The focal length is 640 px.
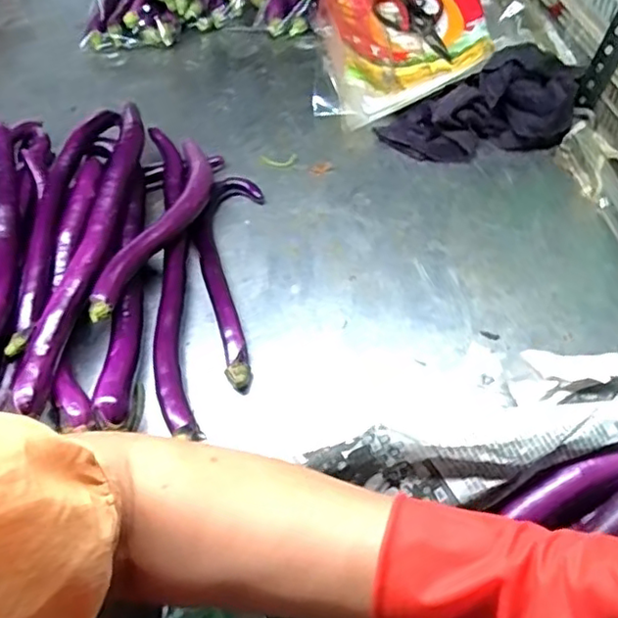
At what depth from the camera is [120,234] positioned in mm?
621

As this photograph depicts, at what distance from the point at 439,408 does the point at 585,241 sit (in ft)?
0.82

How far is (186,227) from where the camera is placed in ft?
2.14

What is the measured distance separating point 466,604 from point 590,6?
36.11 inches

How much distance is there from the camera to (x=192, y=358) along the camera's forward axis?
23.99 inches

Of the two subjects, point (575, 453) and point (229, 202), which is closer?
point (575, 453)

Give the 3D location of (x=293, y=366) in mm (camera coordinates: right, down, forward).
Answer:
(-14, 54, 601)

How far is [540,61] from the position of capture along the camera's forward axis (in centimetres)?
71.3

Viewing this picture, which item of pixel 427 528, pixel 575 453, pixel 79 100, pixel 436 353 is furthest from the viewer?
pixel 79 100

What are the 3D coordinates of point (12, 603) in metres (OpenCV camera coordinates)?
(-0.108, 0.107, 0.235)

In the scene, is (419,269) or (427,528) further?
(419,269)

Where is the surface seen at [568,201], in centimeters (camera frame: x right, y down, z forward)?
(28.2, -11.7, 68.7)

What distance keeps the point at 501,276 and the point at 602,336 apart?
0.361ft

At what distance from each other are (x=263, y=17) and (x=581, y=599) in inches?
33.31

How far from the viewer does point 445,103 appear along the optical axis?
2.389 feet

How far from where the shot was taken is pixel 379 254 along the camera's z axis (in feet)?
2.17

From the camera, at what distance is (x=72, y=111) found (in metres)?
0.84

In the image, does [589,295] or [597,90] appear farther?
[597,90]

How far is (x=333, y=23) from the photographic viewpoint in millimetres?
880

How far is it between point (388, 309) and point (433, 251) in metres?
0.09

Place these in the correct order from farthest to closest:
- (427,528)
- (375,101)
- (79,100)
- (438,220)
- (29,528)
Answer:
(79,100), (375,101), (438,220), (427,528), (29,528)

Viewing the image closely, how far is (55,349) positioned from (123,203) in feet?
0.56

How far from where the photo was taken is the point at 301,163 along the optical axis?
29.34 inches
